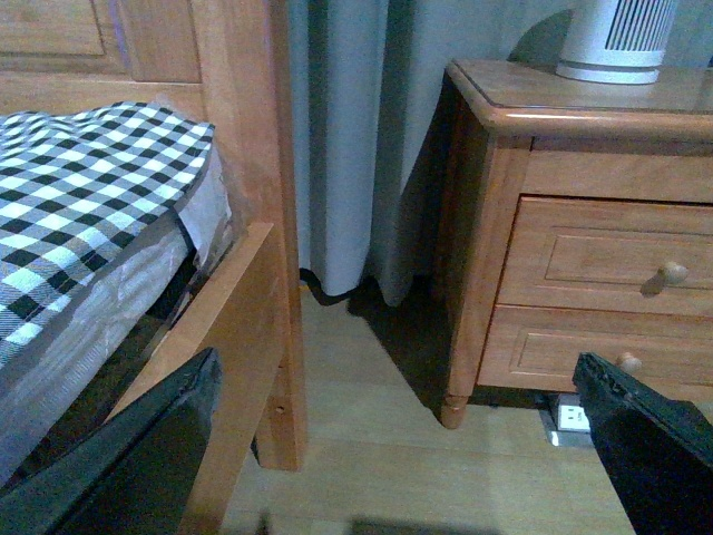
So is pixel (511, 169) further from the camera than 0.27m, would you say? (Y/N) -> Y
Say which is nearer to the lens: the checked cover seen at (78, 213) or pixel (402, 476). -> the checked cover seen at (78, 213)
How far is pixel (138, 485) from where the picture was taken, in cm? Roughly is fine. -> 7cm
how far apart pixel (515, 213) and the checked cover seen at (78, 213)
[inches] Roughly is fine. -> 16in
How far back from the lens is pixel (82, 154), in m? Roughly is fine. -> 0.29m
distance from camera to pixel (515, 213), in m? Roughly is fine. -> 0.48m
